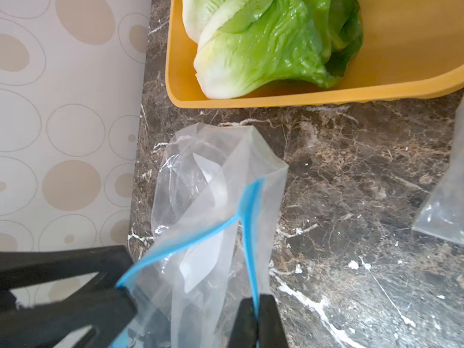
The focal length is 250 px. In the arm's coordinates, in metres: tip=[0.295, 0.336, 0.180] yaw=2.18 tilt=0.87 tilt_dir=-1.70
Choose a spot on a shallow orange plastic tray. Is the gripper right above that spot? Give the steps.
Shallow orange plastic tray: pixel (450, 8)
Spot straight below the gripper: (382, 242)
Gap right in the picture ~ 0.056 m
Gap up in the picture ~ 0.174 m
Picture right, in the arm's axes = (cos(yaw), sin(yaw)) = (cos(2.18), sin(2.18)) = (-0.572, 0.820)
Picture up, in the arm's axes = (-sin(yaw), cos(yaw)) = (-0.820, -0.572)
Move = gap right * picture right + gap up * picture up = 0.056 * (-0.572, 0.820) + 0.174 * (-0.820, -0.572) = (-0.175, -0.054) m
Goal = tip + move = (0.295, 0.336) + (-0.175, -0.054) = (0.120, 0.282) m
Length of the move = sqrt((-0.175)**2 + (-0.054)**2) = 0.183 m
Lined up (within 0.02 m)? 0.183 >= 0.02, so no
